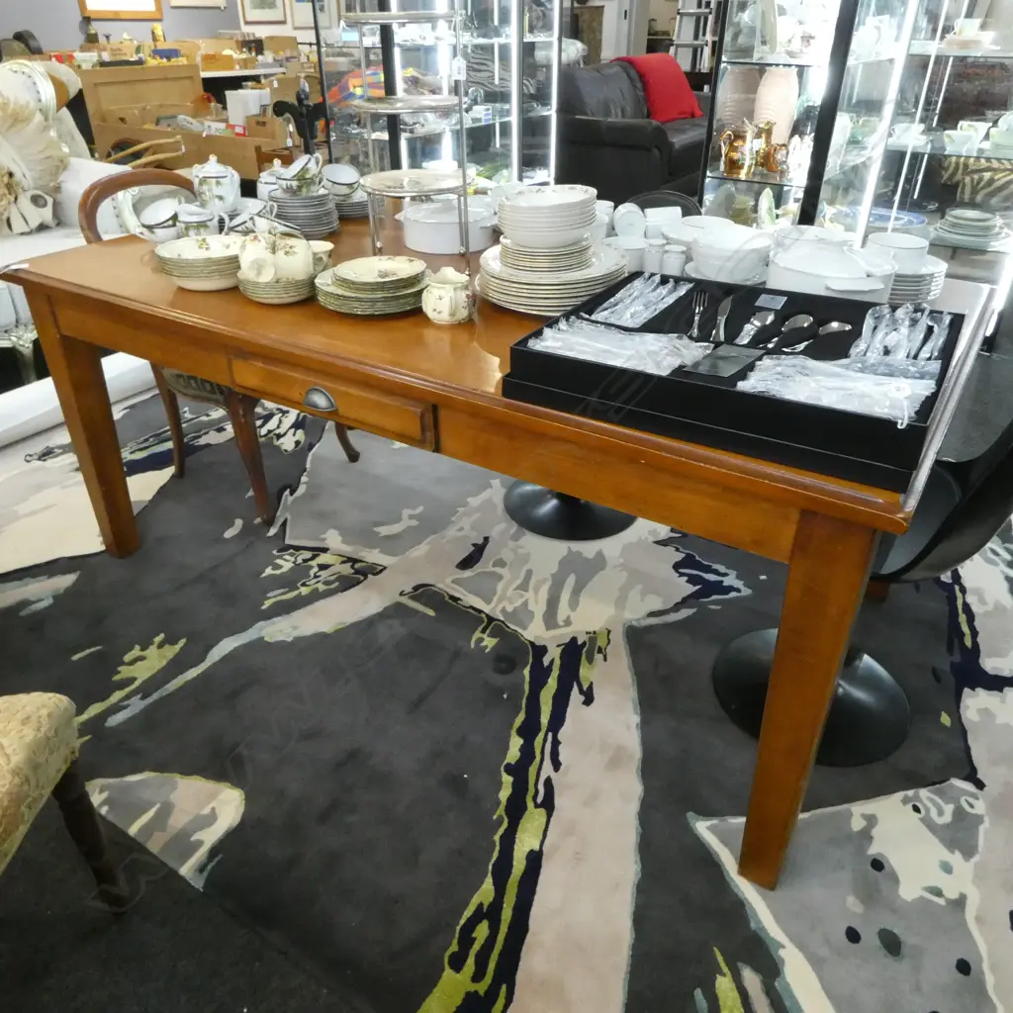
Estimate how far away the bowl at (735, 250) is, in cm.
180.4
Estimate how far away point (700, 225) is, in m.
1.901
